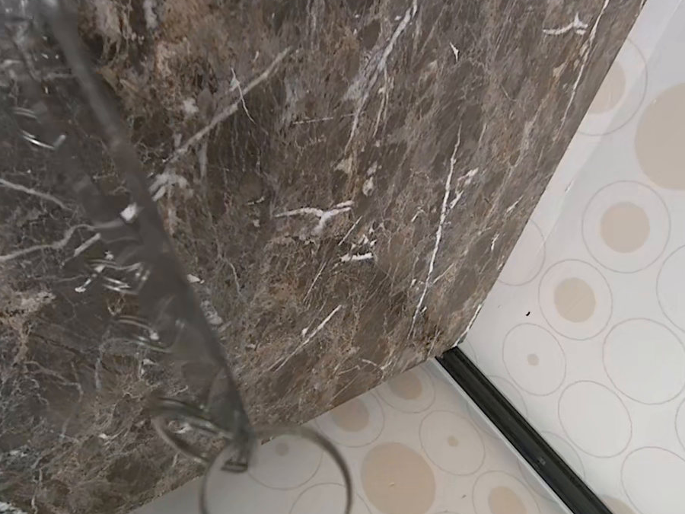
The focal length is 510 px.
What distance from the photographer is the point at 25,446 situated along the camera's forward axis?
1.142 ft

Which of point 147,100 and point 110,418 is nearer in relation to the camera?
point 147,100

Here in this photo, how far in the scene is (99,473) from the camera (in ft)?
1.345

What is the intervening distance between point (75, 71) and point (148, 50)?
0.032m

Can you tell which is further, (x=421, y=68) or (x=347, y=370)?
(x=347, y=370)

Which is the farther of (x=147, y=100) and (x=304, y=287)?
(x=304, y=287)

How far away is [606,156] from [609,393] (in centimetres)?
28.8

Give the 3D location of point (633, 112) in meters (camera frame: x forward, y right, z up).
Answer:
(0.567, 0.333, 0.153)

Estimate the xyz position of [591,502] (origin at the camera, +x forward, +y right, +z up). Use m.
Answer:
(0.658, 0.351, -0.322)

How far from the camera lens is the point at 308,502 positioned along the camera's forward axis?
59.4 cm

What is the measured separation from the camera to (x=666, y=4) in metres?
0.525

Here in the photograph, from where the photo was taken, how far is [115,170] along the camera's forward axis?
27.7cm

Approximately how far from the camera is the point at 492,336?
769mm

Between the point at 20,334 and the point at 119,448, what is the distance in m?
0.149

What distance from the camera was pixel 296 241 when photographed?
392 millimetres

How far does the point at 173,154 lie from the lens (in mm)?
291

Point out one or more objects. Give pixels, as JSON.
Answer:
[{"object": "clear strip", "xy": [137, 233]}, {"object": "larger grey keyring", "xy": [205, 503]}]

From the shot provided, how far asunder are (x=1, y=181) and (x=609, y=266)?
0.611 meters
